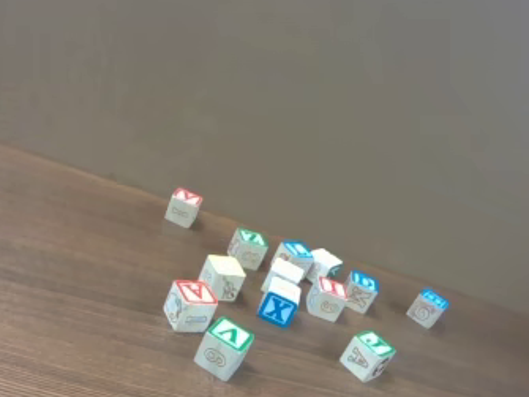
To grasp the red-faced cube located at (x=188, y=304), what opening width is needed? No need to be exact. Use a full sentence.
The real-world width of the red-faced cube located at (x=188, y=304) is close to 4 centimetres.
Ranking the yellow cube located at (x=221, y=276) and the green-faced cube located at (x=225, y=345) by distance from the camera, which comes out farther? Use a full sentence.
Of the yellow cube located at (x=221, y=276) and the green-faced cube located at (x=225, y=345), the more remote from the camera is the yellow cube.
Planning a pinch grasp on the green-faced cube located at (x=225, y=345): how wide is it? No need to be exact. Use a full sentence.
The width across the green-faced cube located at (x=225, y=345) works out to 3 centimetres.
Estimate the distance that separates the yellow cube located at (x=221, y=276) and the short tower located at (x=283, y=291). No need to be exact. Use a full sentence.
The direct distance between the yellow cube located at (x=221, y=276) and the short tower works out to 6 centimetres.
